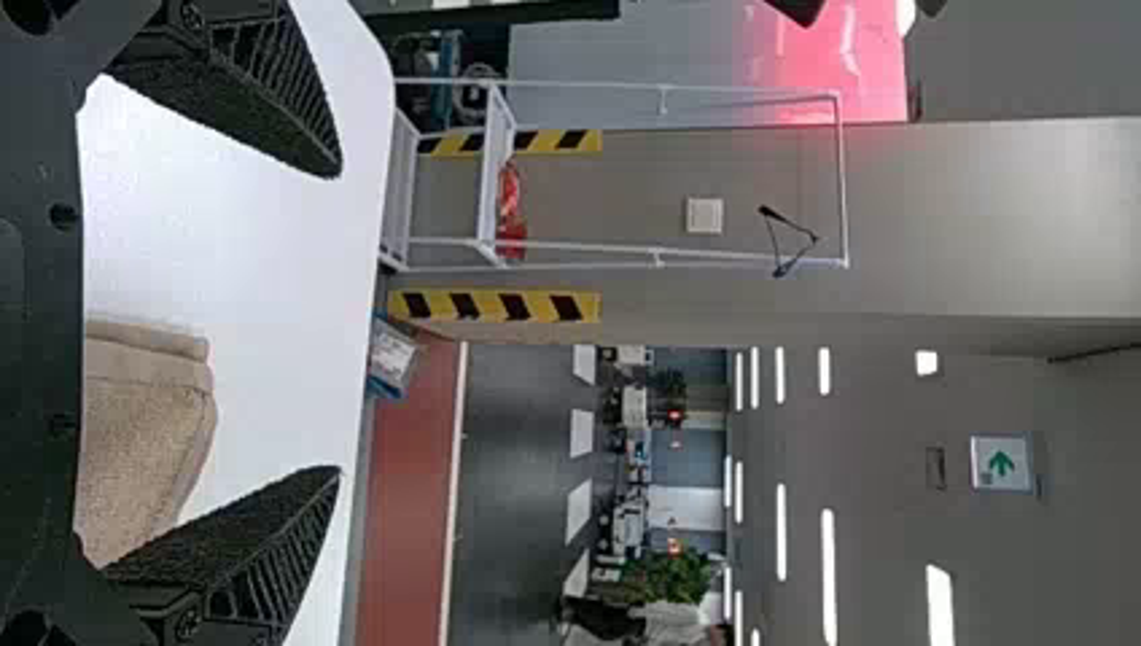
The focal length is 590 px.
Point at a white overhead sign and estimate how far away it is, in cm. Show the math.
Position in the image: (999, 453)
Edges: (1002, 437), (1002, 488)
Span in the image = 488 - 437 = 51 px
True span ≈ 22.3 cm
Depth = focal length · true span / span in the image = 590 · 22.3 / 51 = 258.0 cm
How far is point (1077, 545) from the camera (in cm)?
233.5
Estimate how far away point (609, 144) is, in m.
2.141
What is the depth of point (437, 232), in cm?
217.0
